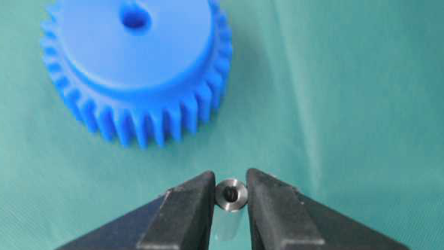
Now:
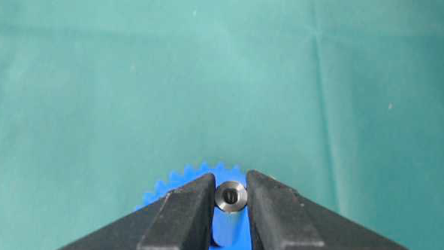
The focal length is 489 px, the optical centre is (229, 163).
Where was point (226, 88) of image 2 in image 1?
out of view
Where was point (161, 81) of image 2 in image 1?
out of view
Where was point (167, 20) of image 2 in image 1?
out of view
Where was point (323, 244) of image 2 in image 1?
on the gripper
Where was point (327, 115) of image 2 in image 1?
out of view
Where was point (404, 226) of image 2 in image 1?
[338, 19]
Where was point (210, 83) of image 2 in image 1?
out of view
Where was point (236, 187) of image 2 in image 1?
moved
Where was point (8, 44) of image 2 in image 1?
out of view
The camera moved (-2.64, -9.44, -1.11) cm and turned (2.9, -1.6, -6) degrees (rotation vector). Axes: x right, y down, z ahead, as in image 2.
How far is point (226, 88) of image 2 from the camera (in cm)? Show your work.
Same point in image 1: out of view, so can't triangulate
Depth ≈ 30.4 cm
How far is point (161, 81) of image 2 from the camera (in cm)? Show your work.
Same point in image 1: out of view, so can't triangulate
Depth ≈ 30.1 cm
